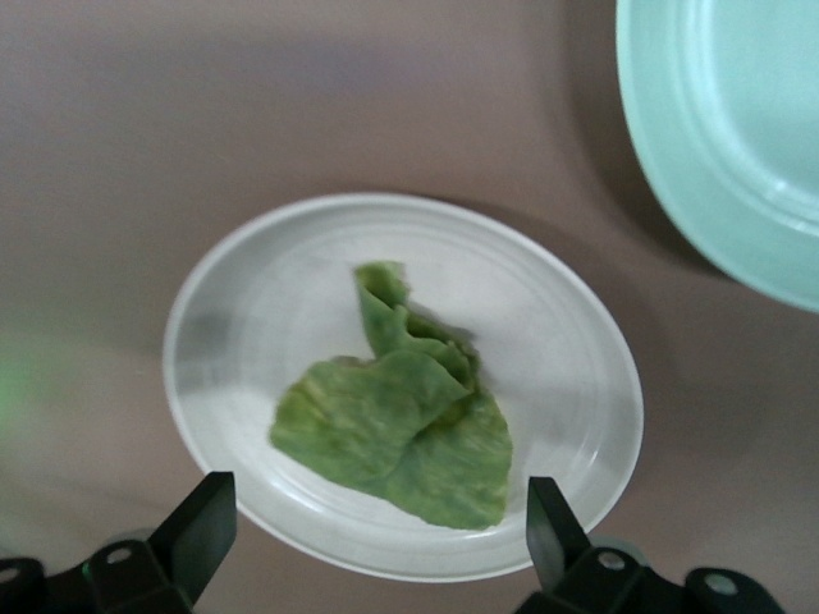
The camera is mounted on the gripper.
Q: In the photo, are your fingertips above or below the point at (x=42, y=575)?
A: above
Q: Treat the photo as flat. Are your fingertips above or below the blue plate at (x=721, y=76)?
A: below
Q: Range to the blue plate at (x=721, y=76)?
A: 133 mm
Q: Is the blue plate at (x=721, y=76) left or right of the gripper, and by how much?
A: right 94 mm
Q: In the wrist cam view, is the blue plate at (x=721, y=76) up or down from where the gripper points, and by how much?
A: up 129 mm
